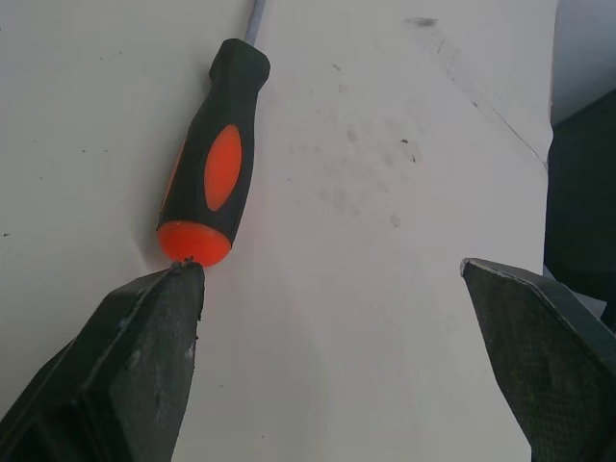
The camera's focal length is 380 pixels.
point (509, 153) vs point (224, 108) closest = point (224, 108)
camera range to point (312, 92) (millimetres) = 198
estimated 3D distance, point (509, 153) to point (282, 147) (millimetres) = 221
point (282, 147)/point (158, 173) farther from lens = point (282, 147)
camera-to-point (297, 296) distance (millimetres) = 149
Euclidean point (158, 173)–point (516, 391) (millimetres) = 127
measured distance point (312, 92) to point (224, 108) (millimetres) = 76
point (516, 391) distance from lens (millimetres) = 75
